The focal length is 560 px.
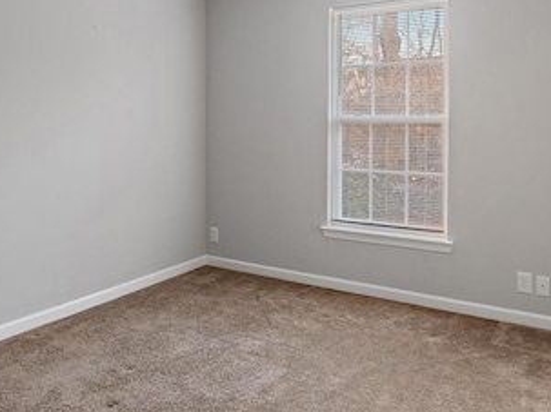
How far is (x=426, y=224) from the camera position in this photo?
4153mm

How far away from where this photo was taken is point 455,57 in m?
3.83

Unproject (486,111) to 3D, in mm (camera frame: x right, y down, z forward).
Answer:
(1383, -640, 3782)

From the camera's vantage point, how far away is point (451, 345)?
3.47 metres

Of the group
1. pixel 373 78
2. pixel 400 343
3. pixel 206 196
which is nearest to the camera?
pixel 400 343

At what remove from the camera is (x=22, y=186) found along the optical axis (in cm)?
340

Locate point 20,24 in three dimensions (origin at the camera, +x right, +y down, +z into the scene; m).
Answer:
(-1.57, -1.12, 3.25)

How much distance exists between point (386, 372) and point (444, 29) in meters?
2.30

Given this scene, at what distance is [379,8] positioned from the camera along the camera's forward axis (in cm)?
413

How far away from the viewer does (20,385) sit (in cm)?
283

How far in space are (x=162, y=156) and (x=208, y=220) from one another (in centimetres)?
83

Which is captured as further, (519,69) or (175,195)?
(175,195)

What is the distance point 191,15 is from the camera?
468cm

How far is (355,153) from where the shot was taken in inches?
173

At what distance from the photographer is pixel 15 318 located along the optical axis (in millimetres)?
3459

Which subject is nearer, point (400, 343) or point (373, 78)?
point (400, 343)

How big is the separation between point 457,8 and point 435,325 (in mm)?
2100

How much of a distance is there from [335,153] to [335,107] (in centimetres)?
36

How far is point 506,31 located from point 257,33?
1.93 metres

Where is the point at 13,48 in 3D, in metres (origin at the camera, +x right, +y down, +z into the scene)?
(-1.60, -0.96, 3.23)

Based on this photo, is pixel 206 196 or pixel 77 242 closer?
pixel 77 242

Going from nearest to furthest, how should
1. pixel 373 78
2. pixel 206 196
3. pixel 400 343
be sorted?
pixel 400 343 → pixel 373 78 → pixel 206 196

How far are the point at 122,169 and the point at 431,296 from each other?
7.88 feet
